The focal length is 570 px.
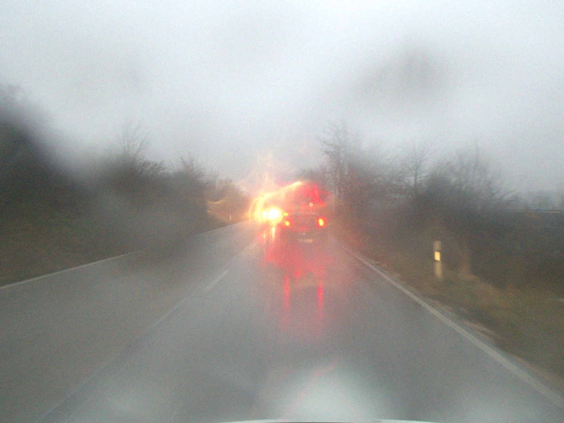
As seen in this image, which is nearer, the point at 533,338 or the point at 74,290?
the point at 533,338

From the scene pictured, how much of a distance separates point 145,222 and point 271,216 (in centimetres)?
1526

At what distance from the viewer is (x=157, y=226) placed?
39172 mm

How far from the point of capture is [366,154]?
46681mm

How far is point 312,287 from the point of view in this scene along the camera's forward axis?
18.6 meters

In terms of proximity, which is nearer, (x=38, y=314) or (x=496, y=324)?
(x=496, y=324)

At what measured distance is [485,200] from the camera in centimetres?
1859

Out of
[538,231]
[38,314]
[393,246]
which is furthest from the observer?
[393,246]

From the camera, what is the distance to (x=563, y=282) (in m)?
13.2

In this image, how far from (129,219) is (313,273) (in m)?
19.8

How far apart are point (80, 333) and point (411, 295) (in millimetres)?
5826

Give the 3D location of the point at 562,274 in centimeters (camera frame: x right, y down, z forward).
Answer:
(681, 145, 1357)

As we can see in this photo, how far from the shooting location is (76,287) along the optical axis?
37.0 ft

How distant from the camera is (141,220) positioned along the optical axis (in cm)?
3734

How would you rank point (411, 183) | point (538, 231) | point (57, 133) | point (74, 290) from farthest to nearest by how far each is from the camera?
1. point (411, 183)
2. point (57, 133)
3. point (538, 231)
4. point (74, 290)

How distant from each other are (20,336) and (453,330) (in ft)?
17.9

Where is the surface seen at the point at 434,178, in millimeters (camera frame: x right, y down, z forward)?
(7394, -1519, 27248)

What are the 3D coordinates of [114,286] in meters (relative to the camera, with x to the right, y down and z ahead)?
(-3.42, 1.46, 11.80)

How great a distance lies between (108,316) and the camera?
828 centimetres

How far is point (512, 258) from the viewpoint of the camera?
1559cm

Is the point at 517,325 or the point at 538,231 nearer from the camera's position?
the point at 517,325

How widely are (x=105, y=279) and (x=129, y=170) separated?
25354mm

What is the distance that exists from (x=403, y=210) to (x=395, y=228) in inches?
40.9
